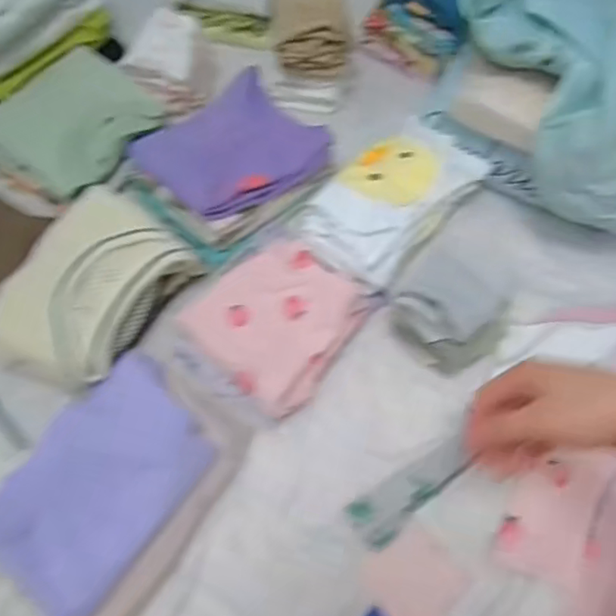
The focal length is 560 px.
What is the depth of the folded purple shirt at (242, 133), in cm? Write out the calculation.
Opposite edges: (128, 153), (331, 138)
Real size ~ 25.1 cm
Size in pixels = sqrt((331 - 128)**2 + (153 - 138)**2) = 204 px
Distance from the camera = focal length * real size / size in pixels = 560 * 25.1 / 204 = 68.9 cm
